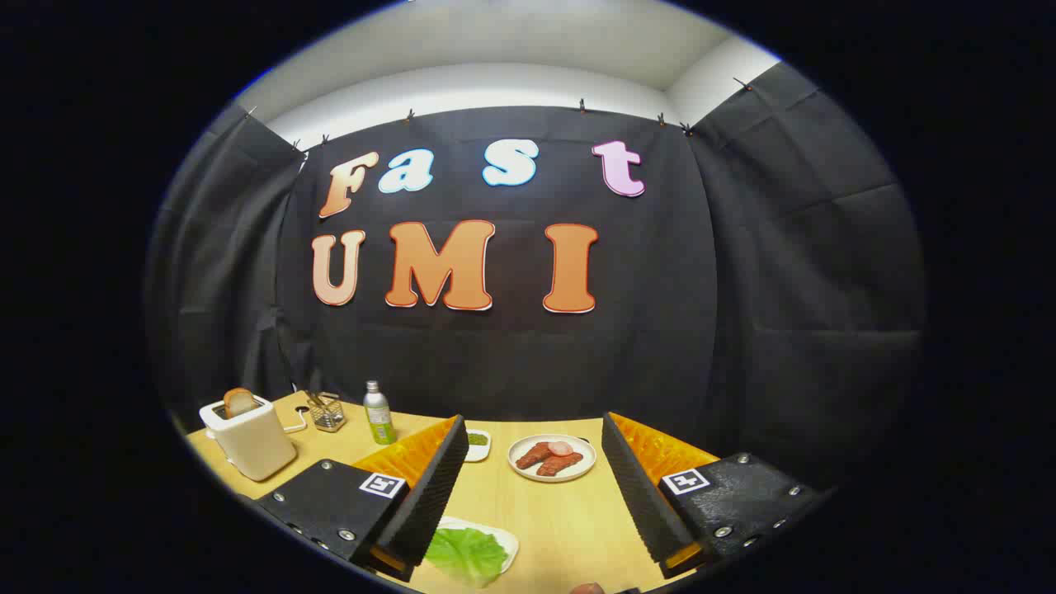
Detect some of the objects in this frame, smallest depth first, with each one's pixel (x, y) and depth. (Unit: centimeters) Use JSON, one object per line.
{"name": "green labelled bottle", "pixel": [376, 406], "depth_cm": 50.6}
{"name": "metal wire rack", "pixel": [330, 417], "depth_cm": 50.8}
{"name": "brown cooked meat", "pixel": [540, 451], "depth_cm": 51.5}
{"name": "white round plate", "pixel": [520, 447], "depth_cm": 55.7}
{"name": "orange letter", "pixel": [348, 176], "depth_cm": 79.2}
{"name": "blue letter", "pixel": [409, 170], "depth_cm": 79.2}
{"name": "orange letter", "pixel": [462, 256], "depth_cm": 79.4}
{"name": "blue letter", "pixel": [511, 162], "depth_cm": 79.5}
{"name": "pink letter", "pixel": [616, 159], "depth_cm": 80.4}
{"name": "orange letter", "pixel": [330, 294], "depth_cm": 80.8}
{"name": "orange letter", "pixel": [568, 294], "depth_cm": 80.9}

